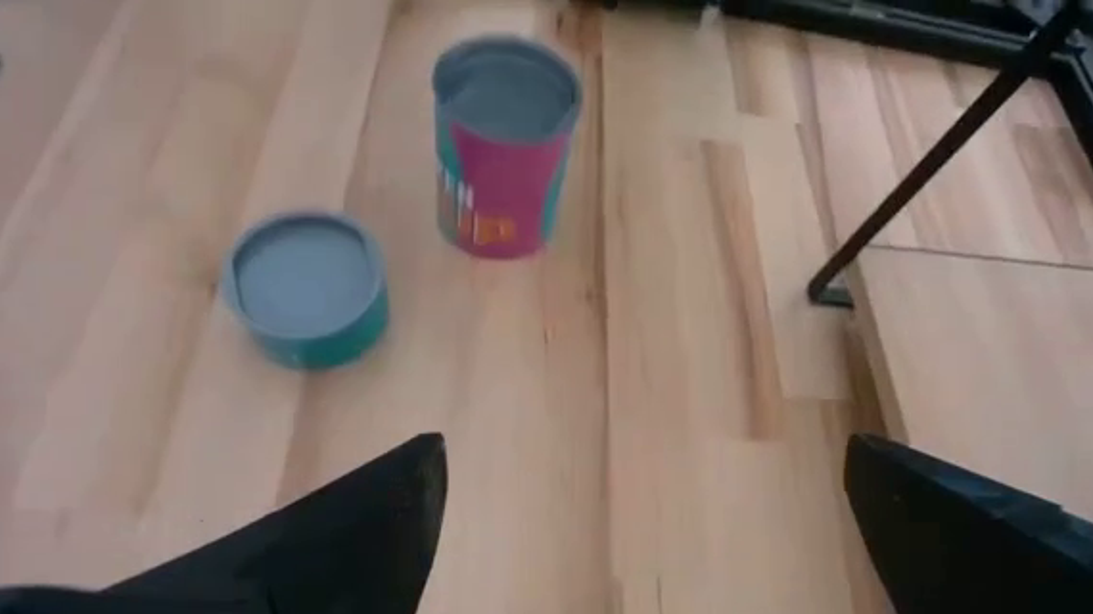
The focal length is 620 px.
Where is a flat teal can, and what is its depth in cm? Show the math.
Position in the image: (311, 288)
Edges: (305, 213), (305, 369)
Size in the image = 369 − 213 = 156 px
True size ≈ 7.0 cm
Depth = focal length × true size / size in the image = 620 × 7.0 / 156 = 27.8 cm
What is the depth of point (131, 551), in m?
0.229
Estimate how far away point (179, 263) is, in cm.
28.4
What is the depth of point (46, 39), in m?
0.324
